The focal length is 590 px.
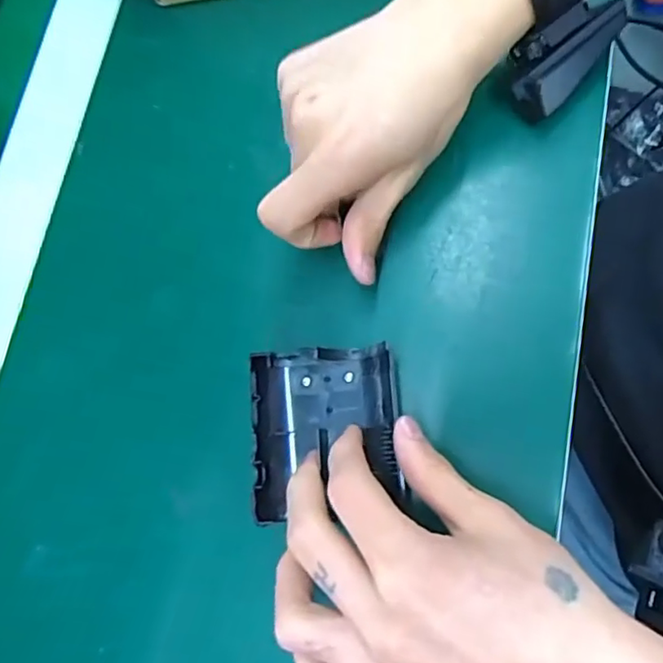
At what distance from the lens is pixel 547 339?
1.007 ft

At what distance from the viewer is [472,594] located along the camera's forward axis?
7.77 inches

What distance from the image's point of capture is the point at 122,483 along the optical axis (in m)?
0.32

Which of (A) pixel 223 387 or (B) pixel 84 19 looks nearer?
(A) pixel 223 387

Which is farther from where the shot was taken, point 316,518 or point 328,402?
point 328,402

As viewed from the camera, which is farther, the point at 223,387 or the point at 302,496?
the point at 223,387

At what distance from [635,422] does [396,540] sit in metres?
0.23

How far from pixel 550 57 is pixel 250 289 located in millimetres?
198

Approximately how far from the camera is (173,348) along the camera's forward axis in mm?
327

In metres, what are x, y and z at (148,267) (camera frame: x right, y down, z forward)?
(-0.094, -0.035, 0.336)

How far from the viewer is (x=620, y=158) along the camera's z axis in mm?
975

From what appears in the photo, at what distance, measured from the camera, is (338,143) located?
0.840 feet

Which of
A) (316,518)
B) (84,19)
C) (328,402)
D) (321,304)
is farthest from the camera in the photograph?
(84,19)

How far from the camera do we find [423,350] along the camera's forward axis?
307mm

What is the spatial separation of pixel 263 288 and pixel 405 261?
0.08 meters

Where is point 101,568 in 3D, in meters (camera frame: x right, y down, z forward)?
(-0.107, 0.115, 0.312)

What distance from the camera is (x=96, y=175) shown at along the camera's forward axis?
14.01 inches

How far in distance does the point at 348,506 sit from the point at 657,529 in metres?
0.13

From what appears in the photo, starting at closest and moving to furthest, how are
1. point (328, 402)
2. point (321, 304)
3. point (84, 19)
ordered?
1. point (328, 402)
2. point (321, 304)
3. point (84, 19)

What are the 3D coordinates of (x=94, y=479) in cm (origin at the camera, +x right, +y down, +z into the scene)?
(-11.4, 7.3, 32.0)

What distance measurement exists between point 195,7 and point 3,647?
14.11 inches

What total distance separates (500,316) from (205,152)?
0.621 ft

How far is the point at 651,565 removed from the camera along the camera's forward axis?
0.759ft
